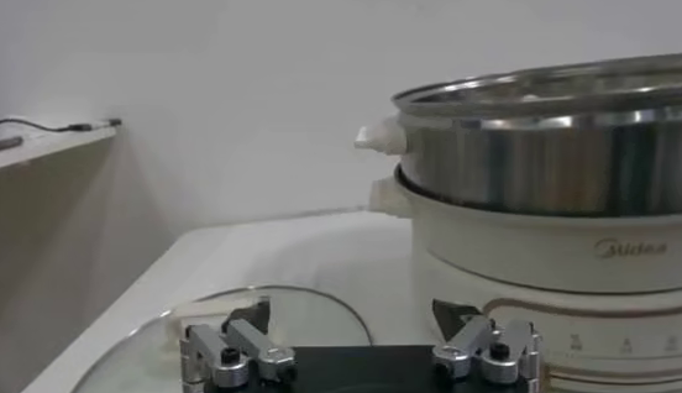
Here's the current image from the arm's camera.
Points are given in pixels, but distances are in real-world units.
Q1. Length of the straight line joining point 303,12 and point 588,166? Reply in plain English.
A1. Estimated: 21.7 inches.

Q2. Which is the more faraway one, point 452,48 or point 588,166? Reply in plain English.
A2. Point 452,48, I'd say.

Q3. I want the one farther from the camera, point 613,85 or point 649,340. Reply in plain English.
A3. Point 613,85, it's more distant.

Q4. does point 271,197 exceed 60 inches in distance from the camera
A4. No

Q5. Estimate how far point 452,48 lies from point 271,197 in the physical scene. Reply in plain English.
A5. Around 16.0 inches, point to point.

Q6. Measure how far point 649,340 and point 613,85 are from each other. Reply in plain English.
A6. About 10.9 inches.

